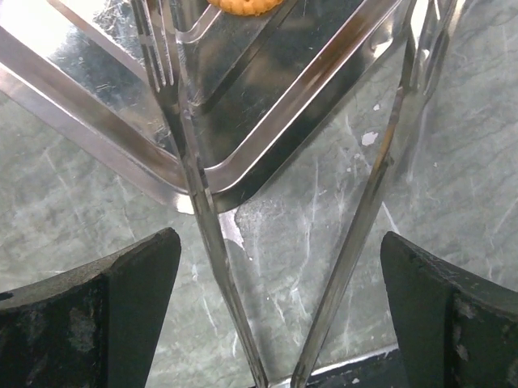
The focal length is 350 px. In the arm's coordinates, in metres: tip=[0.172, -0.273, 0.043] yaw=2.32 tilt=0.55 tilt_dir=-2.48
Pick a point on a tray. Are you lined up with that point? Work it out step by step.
Tray: at (298, 97)
Where the gripper would land: (277, 204)
Error right in the image ≈ 0.009 m
Error up in the image ≈ 0.056 m
Image right, in the arm's axes = (cos(yaw), sin(yaw)) = (cos(2.32), sin(2.32)) = (-0.681, 0.732)
Image up, in the arm's axes = (-sin(yaw), cos(yaw)) = (-0.732, -0.681)
Move = error right · image right + error up · image up = 0.009 · (-0.681, 0.732) + 0.056 · (-0.732, -0.681) = (-0.047, -0.032) m
New position = tip + move = (0.172, -0.273) + (-0.047, -0.032) = (0.125, -0.305) m
Length of the move = √((-0.047)² + (-0.032)²) = 0.057 m
Lined up (within 0.02 m)? 0.057 ≥ 0.02, so no
